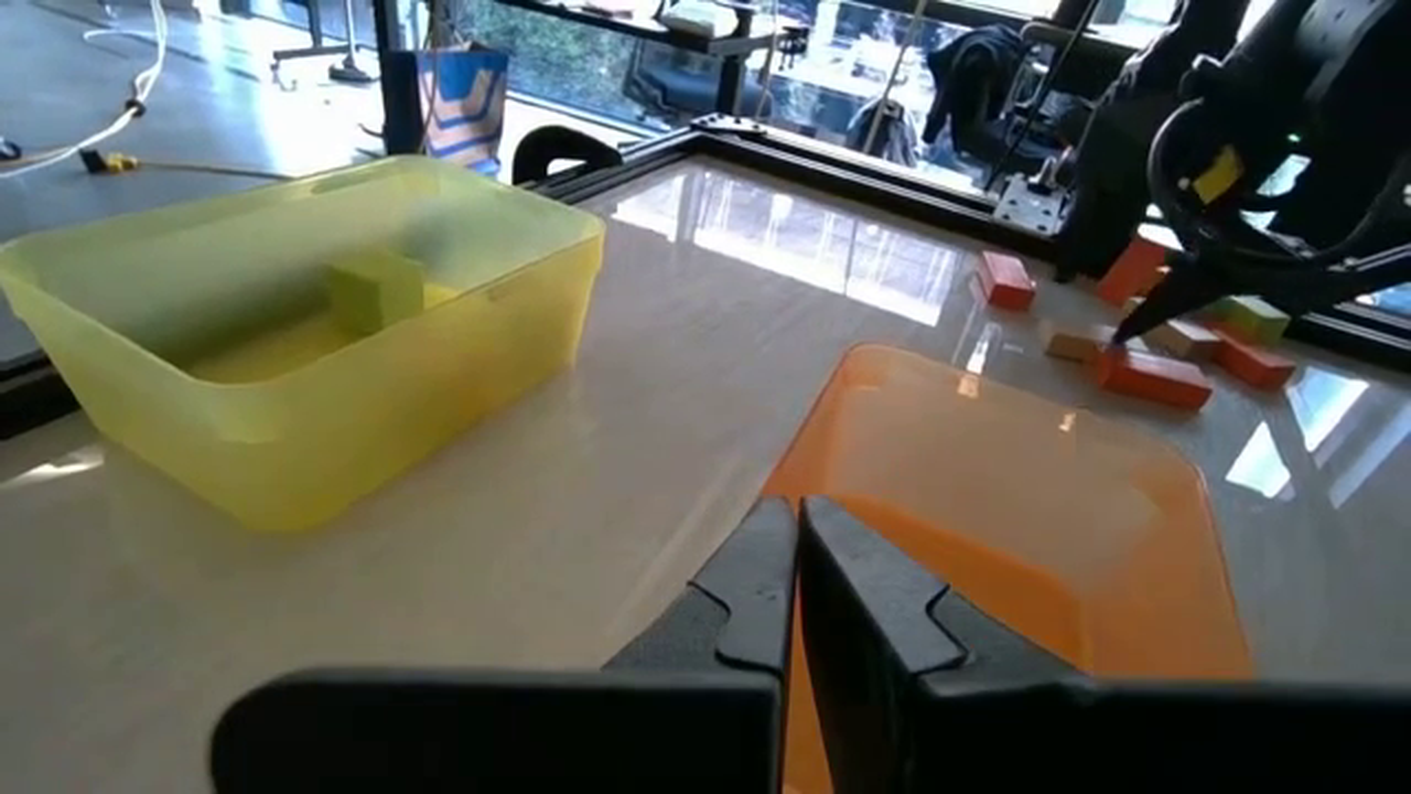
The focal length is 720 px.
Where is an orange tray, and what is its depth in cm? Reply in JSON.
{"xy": [1037, 499], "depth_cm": 27.4}
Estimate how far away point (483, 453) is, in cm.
28.8
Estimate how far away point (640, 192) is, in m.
0.561
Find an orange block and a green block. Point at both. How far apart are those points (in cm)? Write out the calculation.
Orange block: at (1006, 283), depth ≈ 49.4 cm
Green block: at (375, 279), depth ≈ 32.0 cm
Gap across the image ≈ 35.6 cm
Depth gap = 49.4 − 32.0 = 17.4 cm
Total distance = √(gap across the image² + depth gap²) = √(35.6² + 17.4²) = 39.6 cm
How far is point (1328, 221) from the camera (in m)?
0.342
